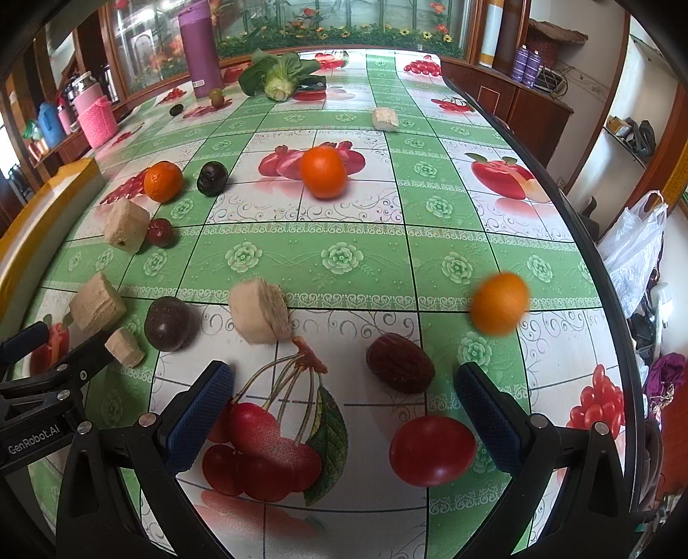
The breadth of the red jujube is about 2 centimeters.
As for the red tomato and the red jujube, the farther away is the red jujube.
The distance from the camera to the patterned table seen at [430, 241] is 15 centimeters.
